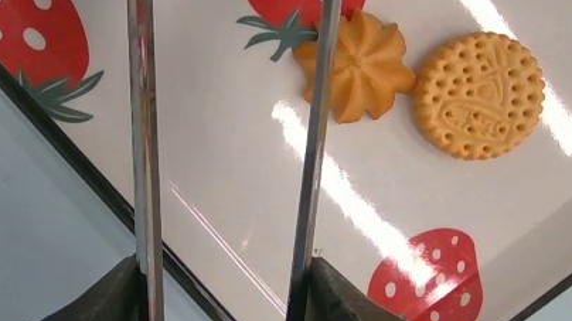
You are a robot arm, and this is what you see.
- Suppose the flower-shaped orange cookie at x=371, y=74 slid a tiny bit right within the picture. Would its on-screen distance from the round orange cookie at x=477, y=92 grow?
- no
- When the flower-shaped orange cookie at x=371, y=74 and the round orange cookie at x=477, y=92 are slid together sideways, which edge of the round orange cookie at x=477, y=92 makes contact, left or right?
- left
